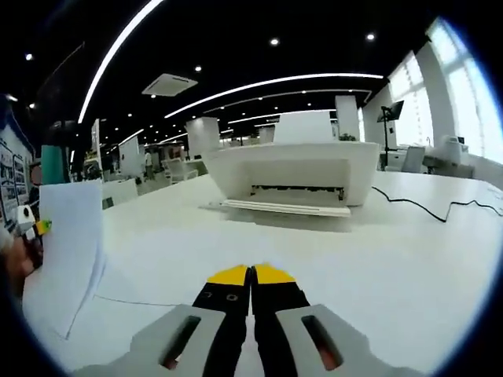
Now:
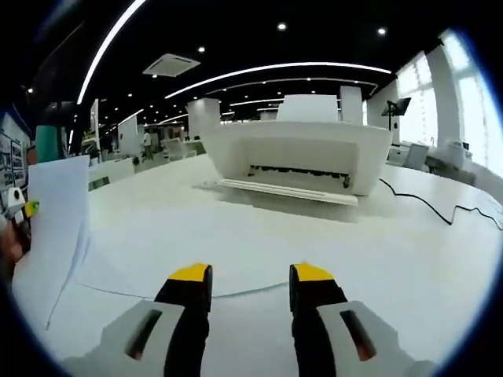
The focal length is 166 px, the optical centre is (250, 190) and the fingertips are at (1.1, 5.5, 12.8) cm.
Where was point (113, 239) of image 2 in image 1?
[128, 257]
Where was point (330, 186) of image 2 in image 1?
[326, 200]
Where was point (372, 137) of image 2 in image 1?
[362, 153]
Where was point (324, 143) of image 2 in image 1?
[317, 161]
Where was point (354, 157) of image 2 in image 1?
[345, 172]
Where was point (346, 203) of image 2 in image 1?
[340, 215]
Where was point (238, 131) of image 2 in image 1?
[240, 155]
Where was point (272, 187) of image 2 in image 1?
[272, 205]
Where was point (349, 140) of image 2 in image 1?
[340, 157]
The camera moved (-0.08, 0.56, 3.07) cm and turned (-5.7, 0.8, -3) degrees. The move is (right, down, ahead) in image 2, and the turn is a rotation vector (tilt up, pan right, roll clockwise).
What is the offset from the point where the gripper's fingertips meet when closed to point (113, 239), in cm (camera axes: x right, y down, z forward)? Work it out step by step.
In image 1: (128, 257)
Lens distortion: too large to triangulate
Depth by eye ≈ 18.5 cm
Right of the camera ≈ -21.6 cm
Down from the camera ≈ 7.6 cm
Offset = (right, down, depth) − fingertips = (-21.6, 7.6, 18.5) − (1.1, 5.5, 12.8) = (-22.7, 2.1, 5.7) cm
If I closed now, would that point be between the fingertips? no
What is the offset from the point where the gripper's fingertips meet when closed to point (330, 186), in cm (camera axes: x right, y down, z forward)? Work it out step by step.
In image 1: (326, 200)
Lens distortion: small
Corrected for the turn = (326, 200) rotated by (5.7, -0.8, 3) degrees = (323, 187)
Parallax in x = 323 − 330 = -7 px, too small to triangulate
Depth by eye ≈ 32.6 cm
Right of the camera ≈ 17.0 cm
Down from the camera ≈ -0.9 cm
Offset = (right, down, depth) − fingertips = (17.0, -0.9, 32.6) − (1.1, 5.5, 12.8) = (15.9, -6.4, 19.8) cm
If I closed now, would that point be between the fingertips? no
